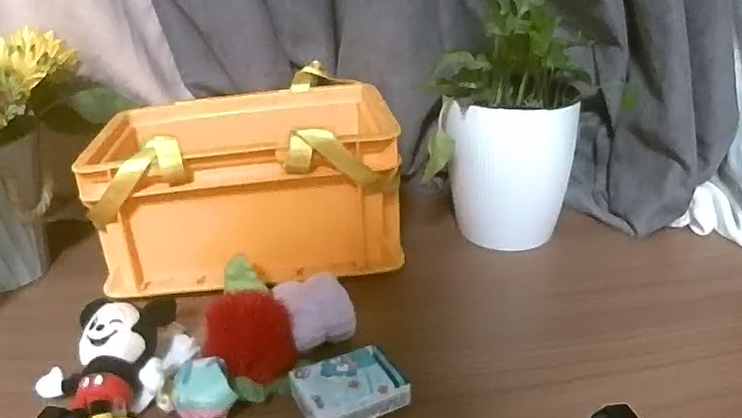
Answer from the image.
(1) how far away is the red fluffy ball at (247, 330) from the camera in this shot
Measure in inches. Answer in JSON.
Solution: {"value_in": 16.6}
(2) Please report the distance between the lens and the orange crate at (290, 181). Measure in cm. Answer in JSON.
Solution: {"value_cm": 51.4}
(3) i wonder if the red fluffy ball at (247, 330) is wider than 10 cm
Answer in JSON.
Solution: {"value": false}
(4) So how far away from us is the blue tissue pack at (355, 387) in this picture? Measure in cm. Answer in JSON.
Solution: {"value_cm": 39.7}
